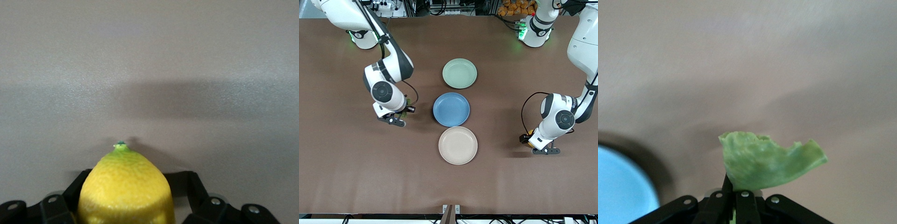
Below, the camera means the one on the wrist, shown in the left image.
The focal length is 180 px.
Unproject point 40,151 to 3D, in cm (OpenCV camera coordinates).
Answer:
(-8.9, 3.0, 14.4)

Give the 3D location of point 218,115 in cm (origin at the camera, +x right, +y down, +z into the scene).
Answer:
(5.2, 0.1, 14.1)

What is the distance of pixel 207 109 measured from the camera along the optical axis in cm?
14.1

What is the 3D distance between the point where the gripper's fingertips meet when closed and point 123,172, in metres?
0.063

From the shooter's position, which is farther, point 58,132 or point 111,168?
point 58,132

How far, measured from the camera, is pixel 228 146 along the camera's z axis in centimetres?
14.4

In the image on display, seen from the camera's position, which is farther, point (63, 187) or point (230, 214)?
point (63, 187)

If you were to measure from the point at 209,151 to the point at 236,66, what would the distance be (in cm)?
6.9

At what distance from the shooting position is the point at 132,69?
13.8 cm

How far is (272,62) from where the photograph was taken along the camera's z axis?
13.6 centimetres

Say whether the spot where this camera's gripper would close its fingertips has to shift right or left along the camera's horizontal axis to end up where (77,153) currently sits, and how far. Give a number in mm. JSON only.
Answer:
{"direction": "left", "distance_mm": 48}

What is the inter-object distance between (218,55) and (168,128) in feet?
0.221

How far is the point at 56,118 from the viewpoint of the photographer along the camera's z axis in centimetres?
14.2

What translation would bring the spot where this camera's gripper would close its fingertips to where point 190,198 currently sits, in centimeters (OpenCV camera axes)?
(4.1, 0.3, -2.4)

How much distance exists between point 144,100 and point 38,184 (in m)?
0.111

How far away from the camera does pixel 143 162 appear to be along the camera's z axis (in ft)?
0.398

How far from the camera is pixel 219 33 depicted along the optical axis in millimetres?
134

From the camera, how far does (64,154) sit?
14.5 cm

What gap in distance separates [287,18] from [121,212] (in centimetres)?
17.4

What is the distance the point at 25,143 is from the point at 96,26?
4.24 inches

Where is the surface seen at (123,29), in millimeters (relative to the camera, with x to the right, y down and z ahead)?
(-21, -63, 134)

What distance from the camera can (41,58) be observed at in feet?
0.449

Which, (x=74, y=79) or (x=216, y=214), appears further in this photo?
(x=74, y=79)
